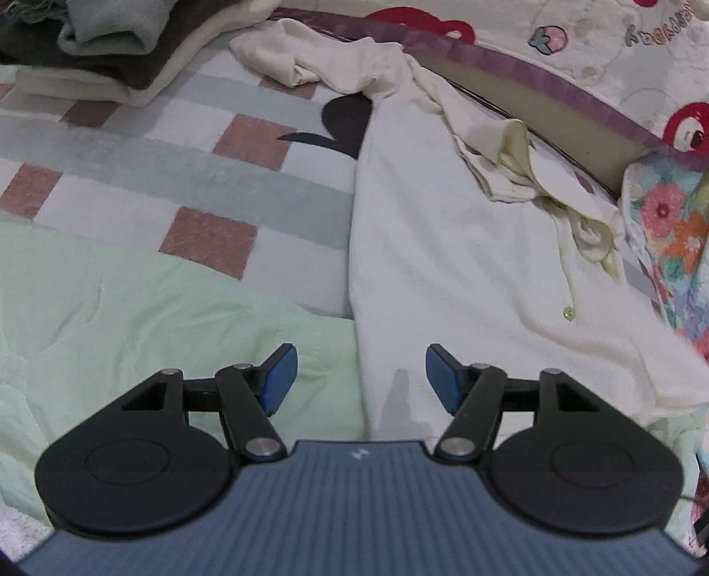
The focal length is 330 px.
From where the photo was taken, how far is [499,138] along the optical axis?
13.74 inches

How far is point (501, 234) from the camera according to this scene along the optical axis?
291 mm

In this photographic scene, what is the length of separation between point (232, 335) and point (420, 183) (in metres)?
0.21

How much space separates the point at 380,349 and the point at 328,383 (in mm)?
38

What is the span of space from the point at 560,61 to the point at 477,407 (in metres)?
0.63

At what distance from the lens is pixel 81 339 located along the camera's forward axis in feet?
0.46

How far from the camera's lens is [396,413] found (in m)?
0.18

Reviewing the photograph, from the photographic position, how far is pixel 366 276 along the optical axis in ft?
0.73

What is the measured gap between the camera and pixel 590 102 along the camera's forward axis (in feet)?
1.44

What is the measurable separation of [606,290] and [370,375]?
1.173 ft

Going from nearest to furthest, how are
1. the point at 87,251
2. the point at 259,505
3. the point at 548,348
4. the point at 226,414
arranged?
the point at 259,505 → the point at 226,414 → the point at 87,251 → the point at 548,348

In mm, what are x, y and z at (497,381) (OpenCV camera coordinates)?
(42, 28, 90)

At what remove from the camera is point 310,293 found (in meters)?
0.21

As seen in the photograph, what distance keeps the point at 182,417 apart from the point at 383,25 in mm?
592

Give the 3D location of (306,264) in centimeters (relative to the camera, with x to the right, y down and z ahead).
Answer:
(-3.1, -1.5, 21.5)

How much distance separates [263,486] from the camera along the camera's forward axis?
5.1 centimetres

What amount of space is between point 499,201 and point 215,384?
12.49 inches

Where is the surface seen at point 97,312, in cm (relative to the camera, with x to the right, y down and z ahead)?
(-14.8, 1.5, 14.9)

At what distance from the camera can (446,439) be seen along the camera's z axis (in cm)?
6.4

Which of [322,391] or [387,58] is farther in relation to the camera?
[387,58]

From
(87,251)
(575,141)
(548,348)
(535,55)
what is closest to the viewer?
(87,251)

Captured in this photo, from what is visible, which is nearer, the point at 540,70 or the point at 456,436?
the point at 456,436
